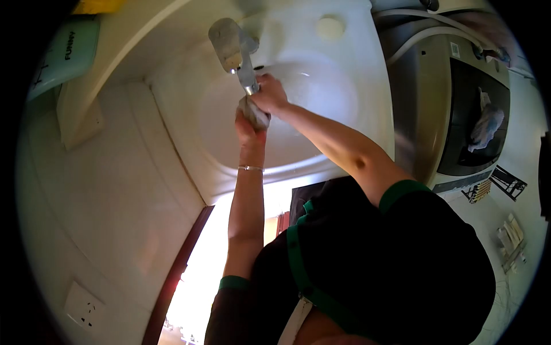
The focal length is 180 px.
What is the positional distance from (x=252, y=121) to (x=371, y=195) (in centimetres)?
30.4

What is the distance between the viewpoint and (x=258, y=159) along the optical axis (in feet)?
1.312

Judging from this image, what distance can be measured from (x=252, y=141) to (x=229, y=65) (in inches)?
8.43

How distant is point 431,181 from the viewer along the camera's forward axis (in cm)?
37.5

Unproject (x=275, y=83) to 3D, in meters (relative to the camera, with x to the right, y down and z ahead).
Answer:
(-0.020, -0.226, 0.385)

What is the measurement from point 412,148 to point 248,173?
0.480 meters

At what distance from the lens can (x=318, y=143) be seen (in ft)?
1.113

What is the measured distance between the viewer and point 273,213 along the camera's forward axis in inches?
66.65

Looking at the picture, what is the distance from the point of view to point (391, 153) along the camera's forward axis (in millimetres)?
416

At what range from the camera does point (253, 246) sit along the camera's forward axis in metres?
0.329

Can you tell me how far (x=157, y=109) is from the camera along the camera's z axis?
372mm

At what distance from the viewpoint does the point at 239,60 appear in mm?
185

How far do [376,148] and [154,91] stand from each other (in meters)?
0.553

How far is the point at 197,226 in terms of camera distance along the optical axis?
1.560 feet

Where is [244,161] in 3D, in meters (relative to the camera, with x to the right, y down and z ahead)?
(-0.089, -0.036, 0.393)

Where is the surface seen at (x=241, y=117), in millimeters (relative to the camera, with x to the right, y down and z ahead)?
(-100, -139, 390)
